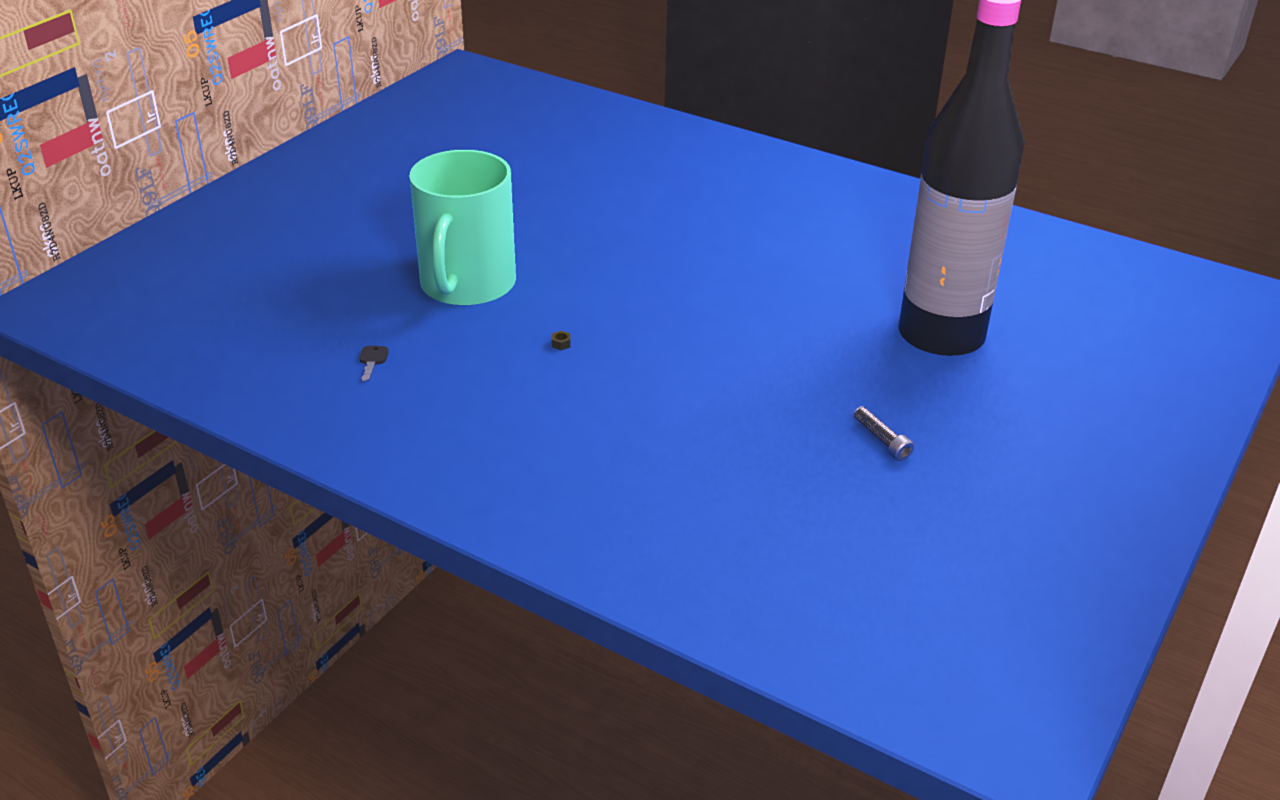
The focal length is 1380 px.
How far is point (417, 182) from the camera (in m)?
1.217
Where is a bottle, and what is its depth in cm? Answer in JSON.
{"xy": [965, 197], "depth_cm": 108.8}
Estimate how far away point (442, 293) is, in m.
1.198
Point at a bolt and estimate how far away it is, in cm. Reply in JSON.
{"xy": [885, 434], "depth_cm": 107.1}
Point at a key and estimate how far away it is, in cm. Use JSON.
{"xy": [372, 358], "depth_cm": 116.0}
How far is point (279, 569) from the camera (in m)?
1.725
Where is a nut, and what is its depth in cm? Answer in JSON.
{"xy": [561, 340], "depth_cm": 117.5}
